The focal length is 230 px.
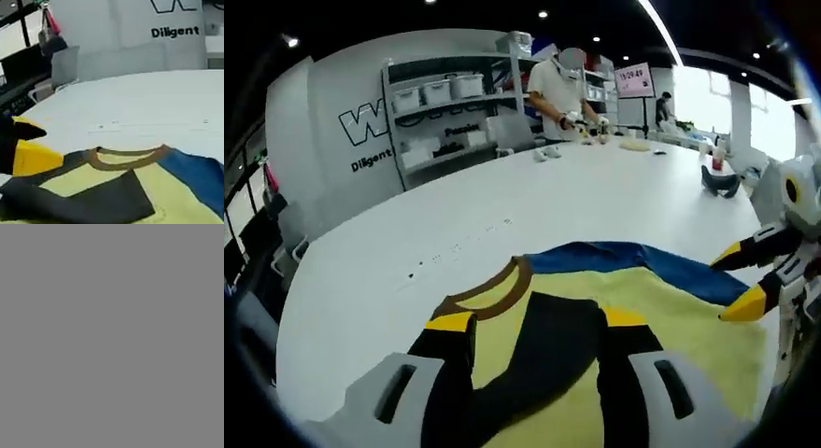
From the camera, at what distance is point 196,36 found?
7.896 ft

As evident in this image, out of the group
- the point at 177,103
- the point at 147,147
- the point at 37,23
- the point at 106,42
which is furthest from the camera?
the point at 37,23

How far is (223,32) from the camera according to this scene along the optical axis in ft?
6.333

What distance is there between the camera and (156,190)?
0.269m

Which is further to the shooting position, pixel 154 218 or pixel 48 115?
pixel 48 115

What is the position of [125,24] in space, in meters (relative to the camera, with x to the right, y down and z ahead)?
(0.119, -1.054, 2.596)

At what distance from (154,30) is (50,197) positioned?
101.12 inches

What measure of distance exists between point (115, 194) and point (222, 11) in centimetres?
257.1

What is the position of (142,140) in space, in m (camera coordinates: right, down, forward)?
(0.057, 0.053, 0.414)

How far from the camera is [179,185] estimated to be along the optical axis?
0.265m

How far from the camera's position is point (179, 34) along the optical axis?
247.2 cm

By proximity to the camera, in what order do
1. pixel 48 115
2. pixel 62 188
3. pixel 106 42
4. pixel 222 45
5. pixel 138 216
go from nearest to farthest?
pixel 138 216 < pixel 62 188 < pixel 48 115 < pixel 222 45 < pixel 106 42

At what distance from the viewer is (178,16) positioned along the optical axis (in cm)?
241.2

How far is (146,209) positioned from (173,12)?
259.9 cm

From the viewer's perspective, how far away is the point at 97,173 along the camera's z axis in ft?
1.113

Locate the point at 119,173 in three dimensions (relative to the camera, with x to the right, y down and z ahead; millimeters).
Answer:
(10, 89, 325)

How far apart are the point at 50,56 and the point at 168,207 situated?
2.641 meters

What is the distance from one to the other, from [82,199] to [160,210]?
0.109 m

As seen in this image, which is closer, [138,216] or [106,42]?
[138,216]

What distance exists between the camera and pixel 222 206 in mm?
205

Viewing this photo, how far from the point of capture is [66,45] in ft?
8.809

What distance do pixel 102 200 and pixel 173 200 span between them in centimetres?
9.0

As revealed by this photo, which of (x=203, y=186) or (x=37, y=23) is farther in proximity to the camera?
(x=37, y=23)
